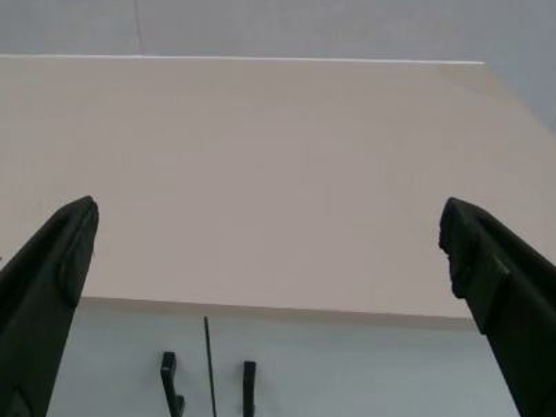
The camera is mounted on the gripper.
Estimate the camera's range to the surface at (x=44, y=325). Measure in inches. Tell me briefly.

The camera is separated from the surface at (x=44, y=325) by 3.2 inches.

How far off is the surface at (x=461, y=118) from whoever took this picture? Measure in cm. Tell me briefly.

The camera sees the surface at (x=461, y=118) at a depth of 61.8 centimetres.

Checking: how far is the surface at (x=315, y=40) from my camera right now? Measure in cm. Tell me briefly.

The estimated depth of the surface at (x=315, y=40) from the camera is 86.8 centimetres.

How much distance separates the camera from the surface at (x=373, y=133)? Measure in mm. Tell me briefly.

The depth of the surface at (x=373, y=133) is 578 millimetres.

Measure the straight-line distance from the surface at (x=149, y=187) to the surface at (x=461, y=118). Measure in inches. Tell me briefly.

The surface at (x=149, y=187) and the surface at (x=461, y=118) are 16.4 inches apart.

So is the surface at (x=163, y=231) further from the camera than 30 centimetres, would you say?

Yes

